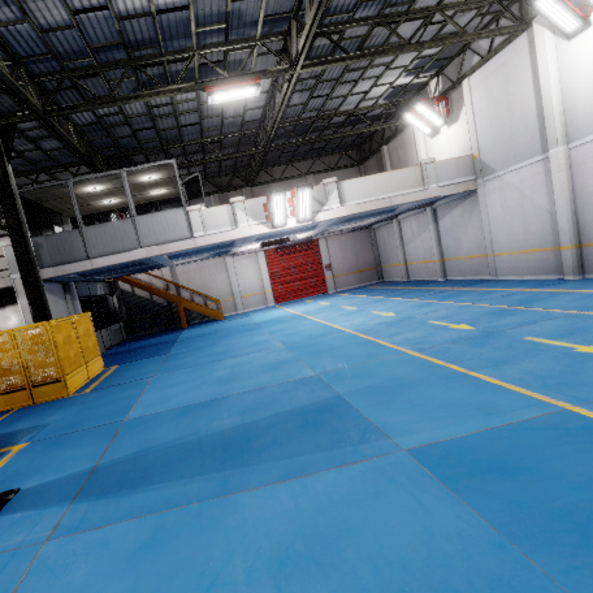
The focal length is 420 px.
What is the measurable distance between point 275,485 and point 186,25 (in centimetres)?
1205

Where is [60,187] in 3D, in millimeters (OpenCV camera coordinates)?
(-9144, -4147, 15492)

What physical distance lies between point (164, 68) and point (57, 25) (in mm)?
3512

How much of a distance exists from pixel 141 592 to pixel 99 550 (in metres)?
0.91

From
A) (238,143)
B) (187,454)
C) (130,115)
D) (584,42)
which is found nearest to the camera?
(187,454)

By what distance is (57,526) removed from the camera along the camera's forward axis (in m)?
4.23

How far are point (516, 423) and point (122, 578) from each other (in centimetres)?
442

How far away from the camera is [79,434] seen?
741 centimetres

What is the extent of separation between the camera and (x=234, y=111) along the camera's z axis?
18023 mm

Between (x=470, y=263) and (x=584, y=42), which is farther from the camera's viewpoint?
(x=470, y=263)

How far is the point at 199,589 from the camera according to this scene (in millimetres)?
2989

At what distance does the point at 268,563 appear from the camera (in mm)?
3179

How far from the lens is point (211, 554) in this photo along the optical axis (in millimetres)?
3385

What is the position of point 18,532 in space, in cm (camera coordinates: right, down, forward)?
(-314, 267, 422)

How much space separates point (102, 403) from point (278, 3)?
11.4m

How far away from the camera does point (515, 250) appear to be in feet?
55.4

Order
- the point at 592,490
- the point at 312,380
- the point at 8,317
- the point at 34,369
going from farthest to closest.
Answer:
1. the point at 8,317
2. the point at 34,369
3. the point at 312,380
4. the point at 592,490

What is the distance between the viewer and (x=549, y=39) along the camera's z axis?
13759mm

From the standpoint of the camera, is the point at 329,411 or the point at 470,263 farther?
the point at 470,263

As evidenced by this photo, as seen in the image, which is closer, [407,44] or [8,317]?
[407,44]

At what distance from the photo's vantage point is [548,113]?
14.2 meters

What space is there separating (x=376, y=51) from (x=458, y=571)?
566 inches

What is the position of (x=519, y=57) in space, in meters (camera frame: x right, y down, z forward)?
(7.17, -7.73, 15.14)
